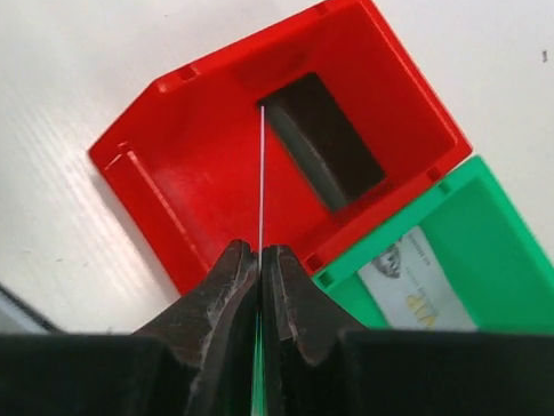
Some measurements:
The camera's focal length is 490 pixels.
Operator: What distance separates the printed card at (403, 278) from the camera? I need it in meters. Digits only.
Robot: 0.325
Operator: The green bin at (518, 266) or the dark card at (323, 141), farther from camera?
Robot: dark card
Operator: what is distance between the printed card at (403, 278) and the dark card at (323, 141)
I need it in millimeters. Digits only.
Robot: 106
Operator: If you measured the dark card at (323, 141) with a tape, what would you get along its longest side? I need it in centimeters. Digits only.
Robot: 9.0
